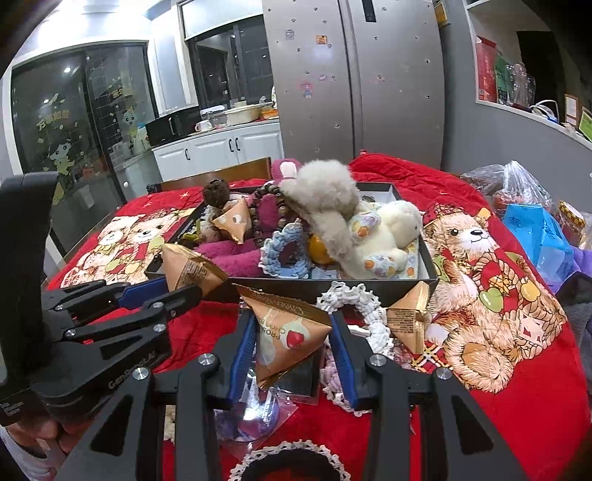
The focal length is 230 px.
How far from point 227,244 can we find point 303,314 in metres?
0.17

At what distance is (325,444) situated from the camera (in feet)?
0.38

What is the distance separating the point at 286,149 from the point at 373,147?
1.534 ft

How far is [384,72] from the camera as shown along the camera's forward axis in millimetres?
755

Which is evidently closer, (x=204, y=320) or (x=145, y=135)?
(x=204, y=320)

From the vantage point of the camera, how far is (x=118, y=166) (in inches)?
58.07

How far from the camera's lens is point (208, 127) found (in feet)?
5.25

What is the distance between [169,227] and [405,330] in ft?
1.33

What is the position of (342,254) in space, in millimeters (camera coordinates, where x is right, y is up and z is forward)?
(41, 1, 182)

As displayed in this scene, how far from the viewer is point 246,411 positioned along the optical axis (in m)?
0.13

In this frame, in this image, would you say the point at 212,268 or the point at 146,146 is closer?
the point at 212,268

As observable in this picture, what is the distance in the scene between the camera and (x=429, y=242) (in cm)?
25.7

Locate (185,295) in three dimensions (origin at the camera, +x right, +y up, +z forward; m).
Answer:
(-0.076, -0.028, 0.149)

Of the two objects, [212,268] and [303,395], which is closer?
[303,395]

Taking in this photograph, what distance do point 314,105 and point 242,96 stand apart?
1162mm

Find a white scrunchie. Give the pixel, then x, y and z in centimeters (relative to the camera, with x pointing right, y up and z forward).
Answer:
(355, 299), at (5.1, -3.5, 17.4)

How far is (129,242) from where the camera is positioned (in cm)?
36.3

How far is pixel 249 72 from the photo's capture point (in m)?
1.52

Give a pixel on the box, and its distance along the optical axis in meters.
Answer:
(283, 288), 0.197 meters
